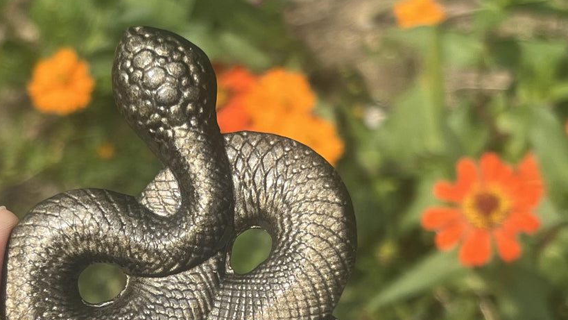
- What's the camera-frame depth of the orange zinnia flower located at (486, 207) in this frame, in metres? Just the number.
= 0.448
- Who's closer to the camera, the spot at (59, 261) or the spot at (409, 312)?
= spot at (59, 261)
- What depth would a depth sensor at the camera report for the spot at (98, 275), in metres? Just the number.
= 0.570
